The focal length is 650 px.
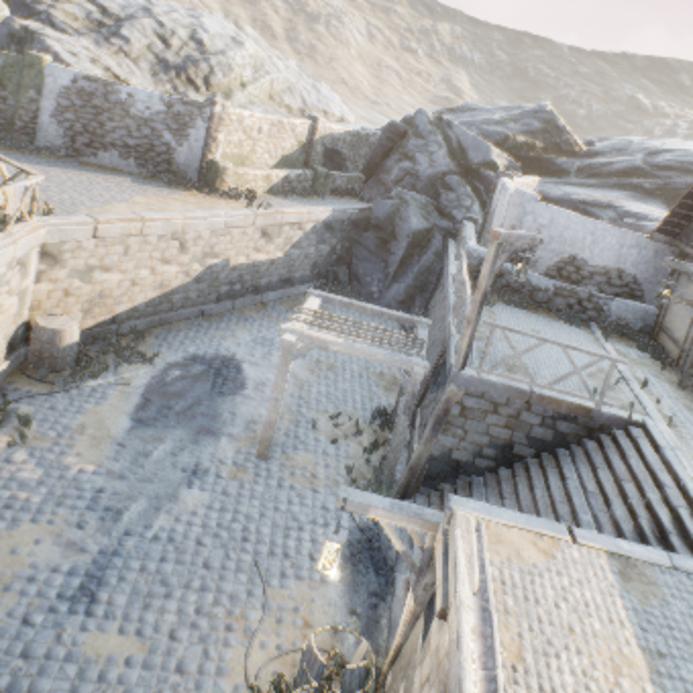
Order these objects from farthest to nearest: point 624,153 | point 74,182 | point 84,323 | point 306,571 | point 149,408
point 624,153 > point 74,182 > point 84,323 > point 149,408 > point 306,571

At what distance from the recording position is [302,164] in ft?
92.5

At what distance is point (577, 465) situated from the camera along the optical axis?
12841mm

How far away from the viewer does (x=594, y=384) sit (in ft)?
47.4

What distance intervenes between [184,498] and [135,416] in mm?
3013

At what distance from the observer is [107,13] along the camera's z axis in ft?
100

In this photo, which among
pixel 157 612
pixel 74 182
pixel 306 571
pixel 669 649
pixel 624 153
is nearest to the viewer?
pixel 669 649

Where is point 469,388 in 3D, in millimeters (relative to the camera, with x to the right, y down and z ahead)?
(2585, 793, 13507)

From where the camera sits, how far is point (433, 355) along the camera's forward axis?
1834 cm

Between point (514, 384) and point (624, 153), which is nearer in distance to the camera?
point (514, 384)

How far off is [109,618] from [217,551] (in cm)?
209

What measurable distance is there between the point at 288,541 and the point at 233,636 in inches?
92.0

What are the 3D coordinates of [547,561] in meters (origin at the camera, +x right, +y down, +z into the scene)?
(2.55, 2.62, 8.45)

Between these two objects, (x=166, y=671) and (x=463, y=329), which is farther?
(x=463, y=329)

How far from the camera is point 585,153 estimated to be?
1347 inches

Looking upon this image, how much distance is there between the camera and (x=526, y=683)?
6.72m

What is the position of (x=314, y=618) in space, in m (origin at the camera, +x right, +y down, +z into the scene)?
(-0.42, 4.25, 11.45)

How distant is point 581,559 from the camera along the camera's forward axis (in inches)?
340

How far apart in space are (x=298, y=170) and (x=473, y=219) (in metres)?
7.69

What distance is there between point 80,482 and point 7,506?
126 cm

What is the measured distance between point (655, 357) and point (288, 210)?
13089 mm

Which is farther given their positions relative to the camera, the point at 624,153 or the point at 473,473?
the point at 624,153

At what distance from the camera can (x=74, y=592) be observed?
11.0 metres
